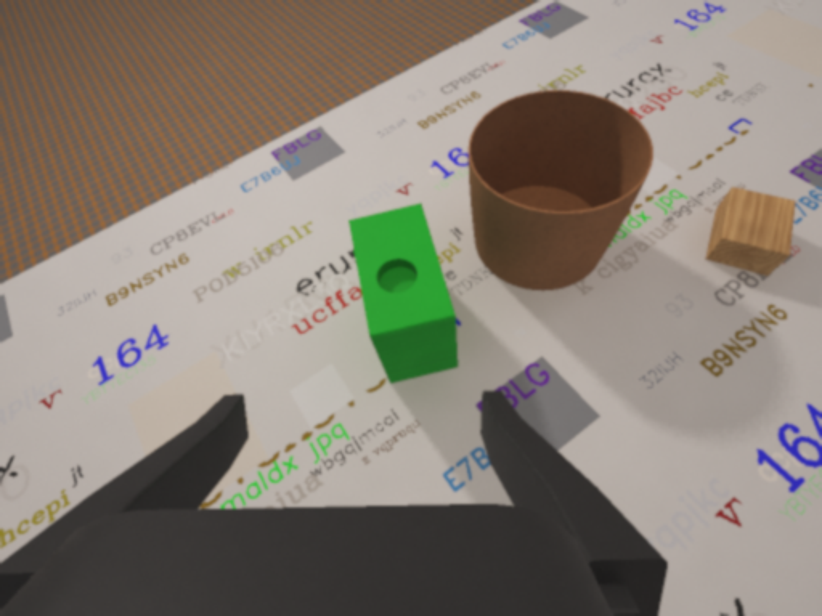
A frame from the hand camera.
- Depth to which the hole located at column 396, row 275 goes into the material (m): 0.007 m
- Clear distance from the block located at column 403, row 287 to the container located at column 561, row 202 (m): 0.026 m
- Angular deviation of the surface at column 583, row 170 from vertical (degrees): 4 deg
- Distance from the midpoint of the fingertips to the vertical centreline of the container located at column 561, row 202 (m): 0.151 m
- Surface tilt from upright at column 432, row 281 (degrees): 90 deg
